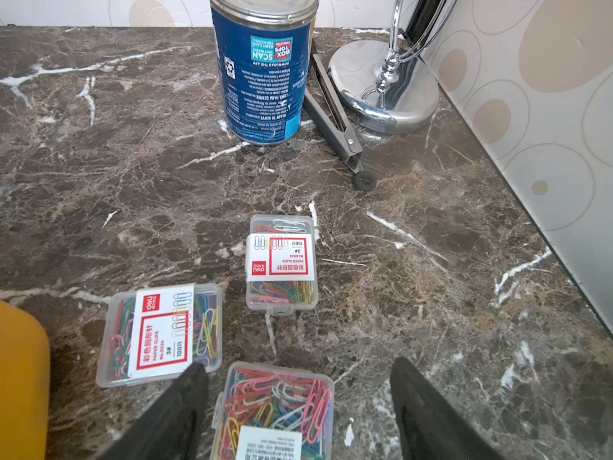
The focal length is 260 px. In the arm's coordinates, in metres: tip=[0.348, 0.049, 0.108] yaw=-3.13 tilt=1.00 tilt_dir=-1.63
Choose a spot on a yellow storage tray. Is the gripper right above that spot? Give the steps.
Yellow storage tray: pixel (2, 430)
Where the gripper would land: (286, 381)
Gap right in the image ≈ -0.126 m
Gap up in the image ≈ -0.020 m
Image right, in the arm's axes = (cos(yaw), sin(yaw)) = (cos(-3.13), sin(-3.13)) = (-1.000, -0.012)
Image up, in the arm's axes = (-sin(yaw), cos(yaw)) = (0.012, -1.000)
Move = gap right × image right + gap up × image up = -0.126 × (-1.000, -0.012) + (-0.020) × (0.012, -1.000) = (0.126, 0.022) m
Target = tip + move = (0.348, 0.049) + (0.126, 0.022) = (0.474, 0.071) m
Distance to move = √(0.126² + 0.022²) = 0.128 m
Lined up (within 0.02 m)? 0.128 ≥ 0.02, so no
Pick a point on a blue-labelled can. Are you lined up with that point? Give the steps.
Blue-labelled can: pixel (263, 29)
Where the gripper would land: (286, 381)
Gap right in the image ≈ -0.030 m
Gap up in the image ≈ 0.200 m
Image right, in the arm's axes = (cos(yaw), sin(yaw)) = (cos(-3.13), sin(-3.13)) = (-1.000, -0.012)
Image up, in the arm's axes = (-sin(yaw), cos(yaw)) = (0.012, -1.000)
Move = gap right × image right + gap up × image up = -0.030 × (-1.000, -0.012) + 0.200 × (0.012, -1.000) = (0.032, -0.200) m
Target = tip + move = (0.348, 0.049) + (0.032, -0.200) = (0.380, -0.151) m
Distance to move = √(0.032² + (-0.200)²) = 0.203 m
Lined up (within 0.02 m)? 0.203 ≥ 0.02, so no
